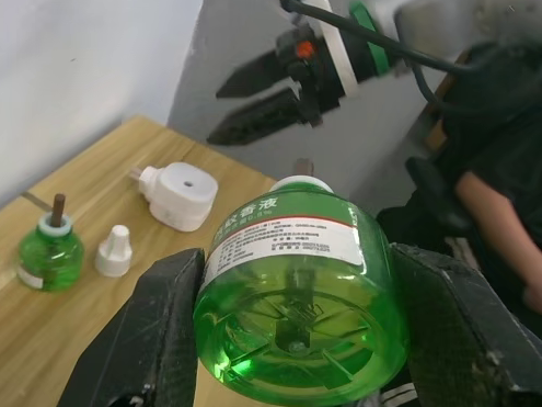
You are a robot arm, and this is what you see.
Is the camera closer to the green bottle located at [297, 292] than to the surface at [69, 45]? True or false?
true
